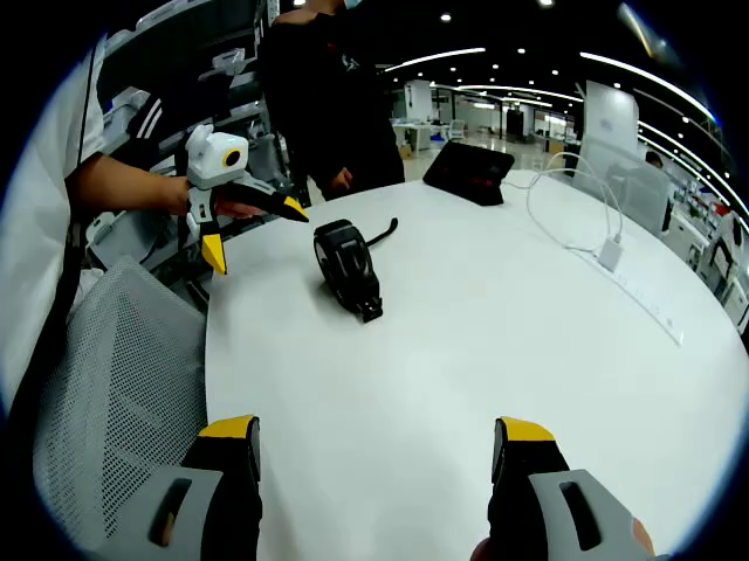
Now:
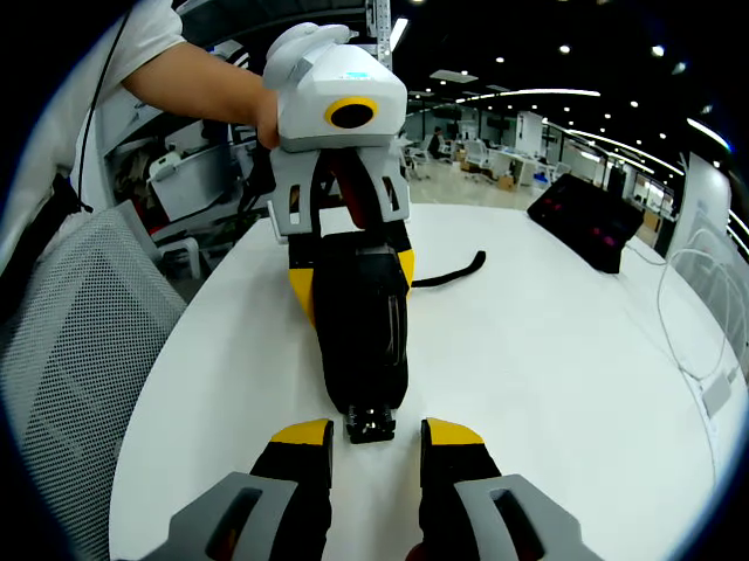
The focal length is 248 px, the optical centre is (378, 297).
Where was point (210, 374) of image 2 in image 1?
[258, 338]
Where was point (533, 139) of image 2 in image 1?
[423, 105]
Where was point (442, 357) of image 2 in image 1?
[389, 277]
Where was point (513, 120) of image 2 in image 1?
[401, 92]
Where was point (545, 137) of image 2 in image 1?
[436, 99]
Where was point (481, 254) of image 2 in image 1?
[394, 220]
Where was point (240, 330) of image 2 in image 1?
[263, 308]
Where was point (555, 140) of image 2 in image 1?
[446, 100]
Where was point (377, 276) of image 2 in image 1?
[350, 235]
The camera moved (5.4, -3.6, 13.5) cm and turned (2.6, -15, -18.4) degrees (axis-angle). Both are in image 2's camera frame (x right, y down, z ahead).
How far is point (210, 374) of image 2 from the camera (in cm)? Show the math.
Same point in image 1: (258, 338)
Lens distortion: too large to triangulate
Estimated depth ≈ 15.5 cm
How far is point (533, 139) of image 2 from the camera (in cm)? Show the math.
Same point in image 1: (423, 105)
Lens distortion: too large to triangulate
Estimated depth ≈ 365.7 cm
